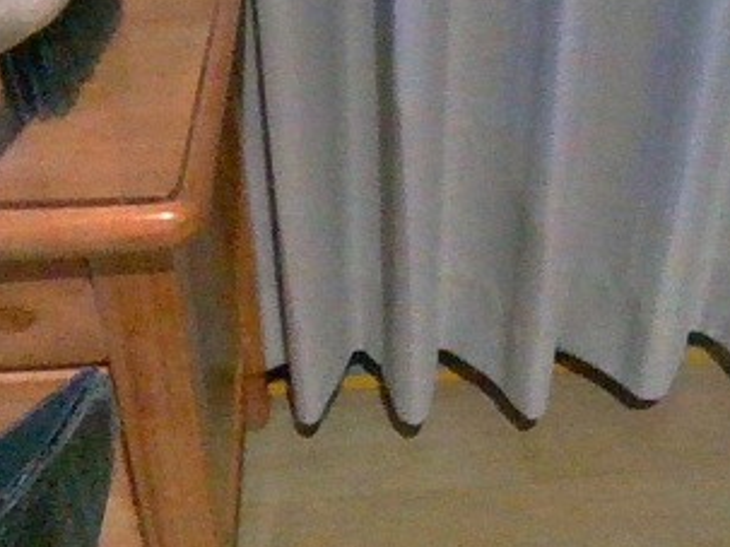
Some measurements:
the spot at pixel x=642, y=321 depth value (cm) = 99.0
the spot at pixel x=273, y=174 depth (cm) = 85.8
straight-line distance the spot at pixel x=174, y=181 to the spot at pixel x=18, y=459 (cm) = 36.9
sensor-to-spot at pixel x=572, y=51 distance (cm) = 75.9
